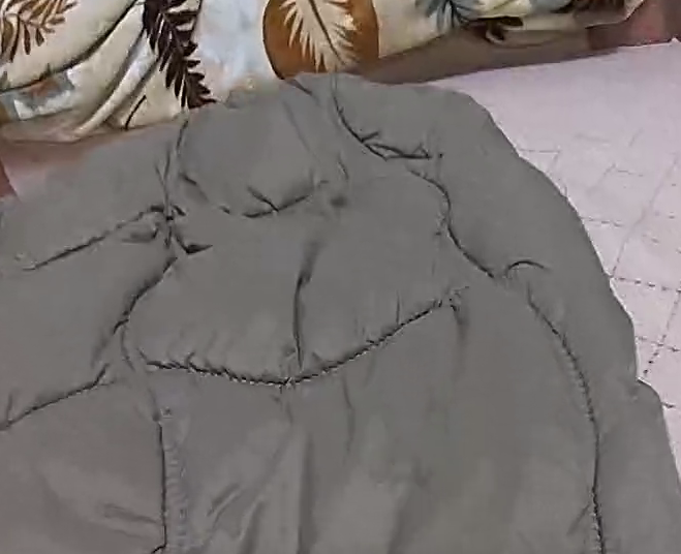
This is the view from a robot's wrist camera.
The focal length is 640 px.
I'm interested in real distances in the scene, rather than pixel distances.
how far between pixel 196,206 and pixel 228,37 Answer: It comes to 42cm.
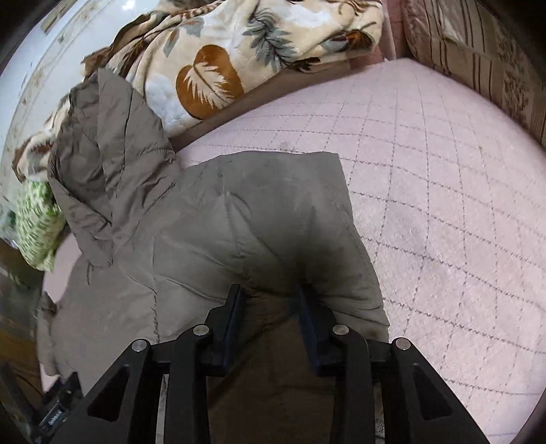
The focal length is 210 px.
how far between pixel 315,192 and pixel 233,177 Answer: It comes to 7cm.
